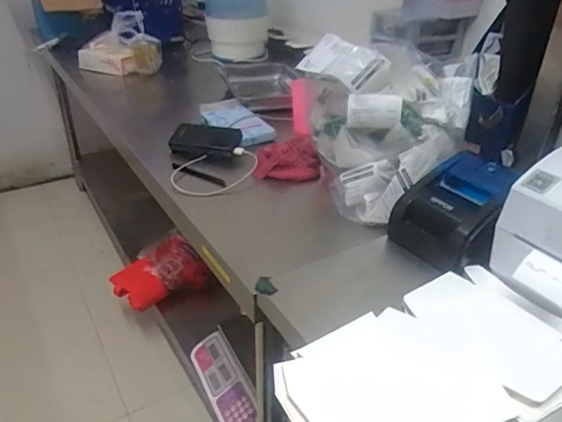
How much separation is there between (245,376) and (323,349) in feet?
2.37

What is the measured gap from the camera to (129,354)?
5.028 feet

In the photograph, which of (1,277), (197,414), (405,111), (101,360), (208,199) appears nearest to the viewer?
(405,111)

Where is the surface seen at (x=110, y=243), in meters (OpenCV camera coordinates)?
(-0.739, 0.142, 2.043)

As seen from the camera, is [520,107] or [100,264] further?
[100,264]

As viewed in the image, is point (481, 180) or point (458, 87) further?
point (458, 87)

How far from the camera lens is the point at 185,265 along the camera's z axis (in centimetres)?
158.2

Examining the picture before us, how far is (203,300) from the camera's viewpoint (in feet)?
5.15

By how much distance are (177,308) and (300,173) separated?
0.88 m

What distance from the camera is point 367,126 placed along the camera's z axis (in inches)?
28.35

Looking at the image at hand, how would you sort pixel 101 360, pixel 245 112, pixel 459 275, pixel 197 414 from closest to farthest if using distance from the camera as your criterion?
pixel 459 275 < pixel 245 112 < pixel 197 414 < pixel 101 360

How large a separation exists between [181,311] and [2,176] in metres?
1.21

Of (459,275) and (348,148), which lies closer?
(459,275)

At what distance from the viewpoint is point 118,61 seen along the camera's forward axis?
4.381ft

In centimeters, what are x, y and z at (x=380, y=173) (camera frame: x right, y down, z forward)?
(15.3, -5.8, 72.4)

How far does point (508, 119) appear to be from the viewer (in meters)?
0.78

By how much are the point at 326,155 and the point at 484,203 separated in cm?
28.6

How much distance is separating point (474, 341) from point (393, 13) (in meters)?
0.87

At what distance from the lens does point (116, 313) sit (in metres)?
1.65

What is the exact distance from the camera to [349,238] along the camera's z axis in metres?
0.77

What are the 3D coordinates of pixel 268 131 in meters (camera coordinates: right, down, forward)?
(-0.027, -0.176, 1.043)

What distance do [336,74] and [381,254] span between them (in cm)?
28.6

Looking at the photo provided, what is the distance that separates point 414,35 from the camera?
41.79 inches
